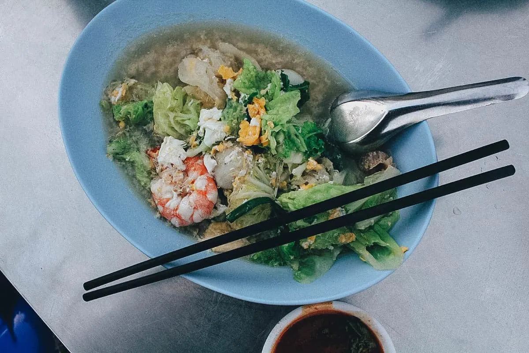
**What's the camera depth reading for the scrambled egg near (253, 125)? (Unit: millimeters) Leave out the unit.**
316

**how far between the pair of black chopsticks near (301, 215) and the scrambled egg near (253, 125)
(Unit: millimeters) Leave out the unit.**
63

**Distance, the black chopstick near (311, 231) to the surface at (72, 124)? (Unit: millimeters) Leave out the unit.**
148

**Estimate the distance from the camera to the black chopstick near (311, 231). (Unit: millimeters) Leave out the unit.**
282

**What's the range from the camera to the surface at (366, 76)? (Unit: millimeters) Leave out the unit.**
327

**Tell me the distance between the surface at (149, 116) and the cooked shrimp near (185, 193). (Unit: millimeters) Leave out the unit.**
54

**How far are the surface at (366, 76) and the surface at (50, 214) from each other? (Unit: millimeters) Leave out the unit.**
211

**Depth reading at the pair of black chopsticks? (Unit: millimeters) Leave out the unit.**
285

